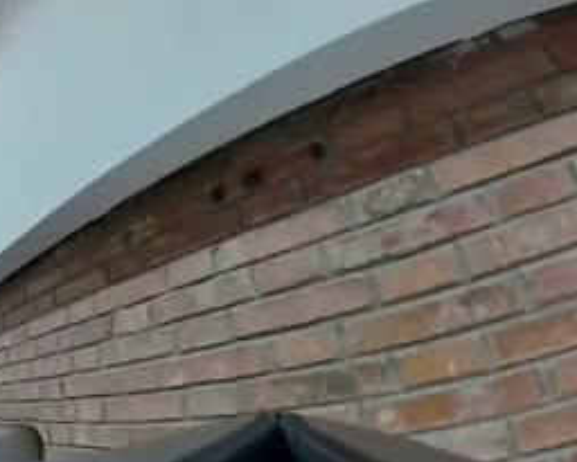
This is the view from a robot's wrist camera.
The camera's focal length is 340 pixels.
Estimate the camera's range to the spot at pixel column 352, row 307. 46.9 cm
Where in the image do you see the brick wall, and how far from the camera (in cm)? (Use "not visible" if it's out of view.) column 566, row 258, 36.5 cm
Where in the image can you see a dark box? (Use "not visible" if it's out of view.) not visible
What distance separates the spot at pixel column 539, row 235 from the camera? 38.5 cm
